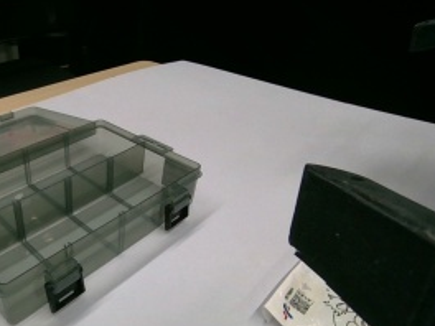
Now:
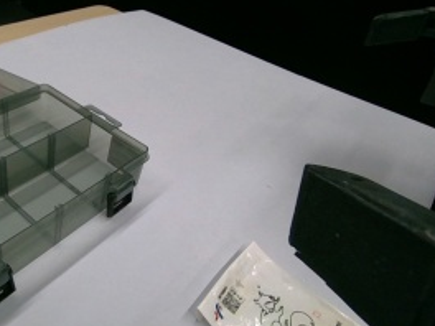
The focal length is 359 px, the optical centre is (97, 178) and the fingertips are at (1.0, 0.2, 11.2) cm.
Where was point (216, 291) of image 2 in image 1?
[282, 291]
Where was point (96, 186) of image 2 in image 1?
[153, 198]
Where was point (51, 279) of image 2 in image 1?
[117, 283]
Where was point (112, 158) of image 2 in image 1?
[166, 180]
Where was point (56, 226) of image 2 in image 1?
[119, 237]
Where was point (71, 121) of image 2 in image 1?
[126, 147]
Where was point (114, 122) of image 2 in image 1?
[166, 148]
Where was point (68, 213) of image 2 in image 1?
[130, 221]
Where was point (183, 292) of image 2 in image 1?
[249, 295]
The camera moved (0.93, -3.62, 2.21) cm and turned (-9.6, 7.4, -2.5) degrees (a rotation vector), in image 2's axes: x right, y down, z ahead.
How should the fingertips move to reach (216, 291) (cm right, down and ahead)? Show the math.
Match in image 1: (282, 291)
Lens distortion: small
With the camera's turn undone = (282, 291) rotated by (9.6, -7.4, 2.5) degrees = (218, 230)
Parallax in y = 230 - 291 = -61 px
Pixels from centre = 230 - 178 = 52 px
Depth = (focal length * move down - pixels from centre * move ahead) / parallax = (359 * (-3.62) - 52 * 2.21) / (-61) = (-1299.58 - 114.92) / (-61) = -1414.5 / (-61) = 23.2 cm
Right of the camera = (x - centre x) * depth / focal length = (216 - 97) * 23.2 / 359 = 7.7 cm
Down from the camera = (y - centre y) * depth / focal length = (291 - 178) * 23.2 / 359 = 7.3 cm
Offset = (right, down, depth) - fingertips = (7.7, 7.3, 23.2) - (1.0, 0.2, 11.2) = (6.7, 7.1, 12.0) cm
Between the fingers? no
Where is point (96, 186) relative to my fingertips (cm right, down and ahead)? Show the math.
Match in image 1: (153, 198)
Lens distortion: small
With the camera's turn undone = (153, 198) rotated by (9.6, -7.4, 2.5) degrees = (107, 139)
Parallax in y = 139 - 186 = -47 px
Pixels from centre = 139 - 178 = -39 px
Depth = (focal length * move down - pixels from centre * move ahead) / parallax = (359 * (-3.62) - (-39) * 2.21) / (-47) = (-1299.58 - (-86.19)) / (-47) = -1213.39 / (-47) = 25.8 cm
Right of the camera = (x - centre x) * depth / focal length = (96 - 97) * 25.8 / 359 = -0.1 cm
Down from the camera = (y - centre y) * depth / focal length = (186 - 178) * 25.8 / 359 = 0.6 cm
Offset = (right, down, depth) - fingertips = (-0.1, 0.6, 25.8) - (1.0, 0.2, 11.2) = (-1.1, 0.4, 14.6) cm
Between the fingers? no
